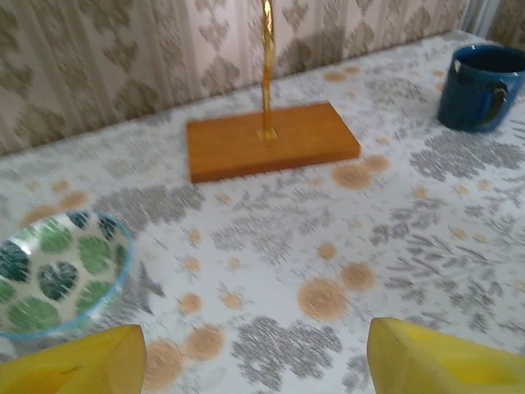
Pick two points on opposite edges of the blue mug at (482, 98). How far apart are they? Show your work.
True size ~ 11.6 cm
Edge pixels: (473, 132), (498, 45)
Apparent size = sqrt((498 - 473)**2 + (132 - 45)**2) = 91 px
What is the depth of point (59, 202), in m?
0.422
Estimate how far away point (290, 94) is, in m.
0.576
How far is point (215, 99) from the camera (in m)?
0.579
